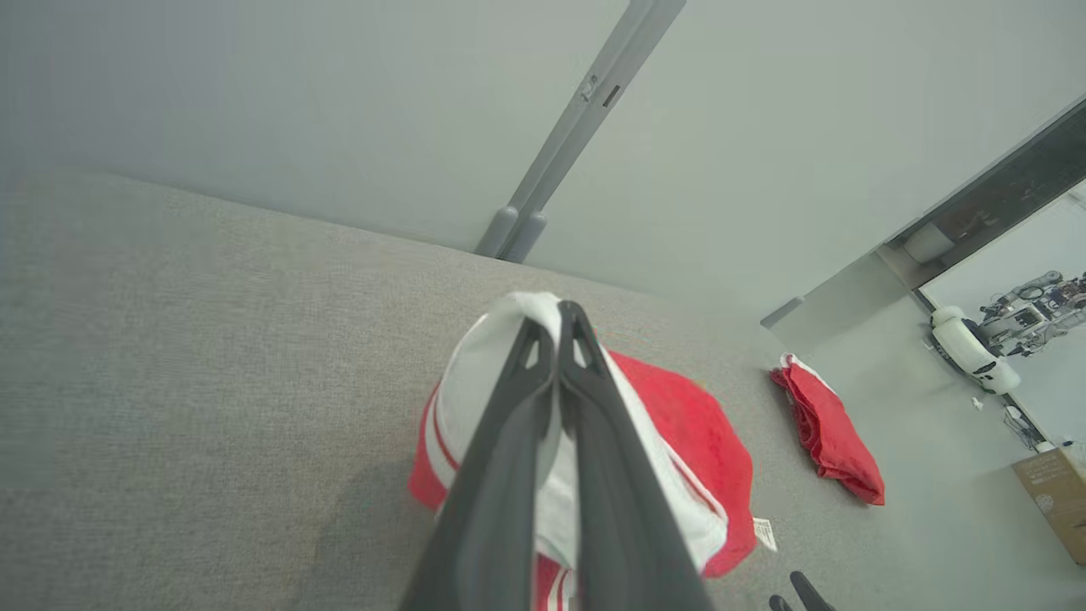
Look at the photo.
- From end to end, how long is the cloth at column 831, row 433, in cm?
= 20.1
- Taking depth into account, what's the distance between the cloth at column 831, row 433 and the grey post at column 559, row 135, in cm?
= 55.4
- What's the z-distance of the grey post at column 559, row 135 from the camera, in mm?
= 655
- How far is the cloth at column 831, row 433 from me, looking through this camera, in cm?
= 48.3
